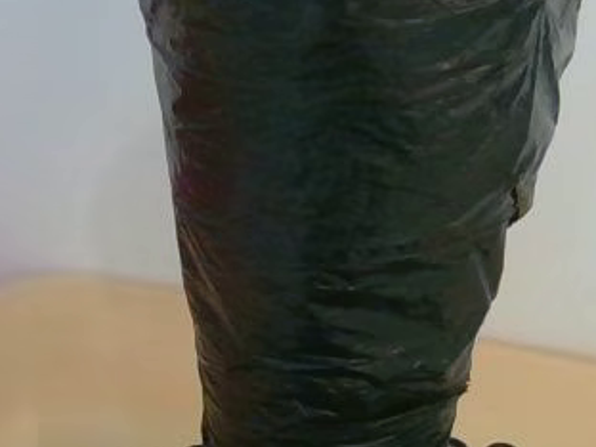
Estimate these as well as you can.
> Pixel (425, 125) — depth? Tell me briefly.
Looks like 3.1 in.
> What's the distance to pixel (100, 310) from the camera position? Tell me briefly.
It's about 11.0 in away.
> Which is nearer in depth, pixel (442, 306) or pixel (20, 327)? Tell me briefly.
Pixel (442, 306) is closer.
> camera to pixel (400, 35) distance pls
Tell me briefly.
Maybe 2.9 in.
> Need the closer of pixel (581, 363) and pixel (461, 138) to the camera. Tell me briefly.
Pixel (461, 138) is closest.
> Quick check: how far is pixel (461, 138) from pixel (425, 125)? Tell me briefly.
Around 0.2 in.
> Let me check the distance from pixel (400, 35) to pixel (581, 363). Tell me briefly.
approx 9.0 in
